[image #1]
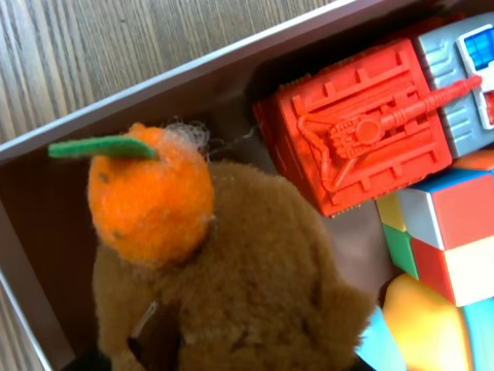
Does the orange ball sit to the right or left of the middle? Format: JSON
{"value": "left"}
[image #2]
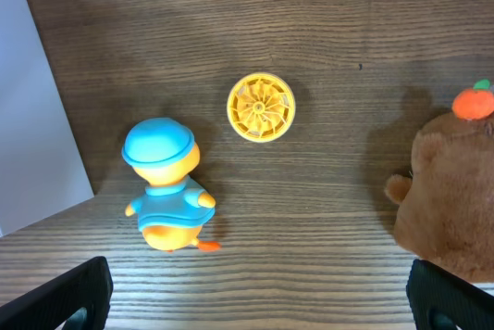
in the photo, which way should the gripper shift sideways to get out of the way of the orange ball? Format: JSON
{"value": "left"}
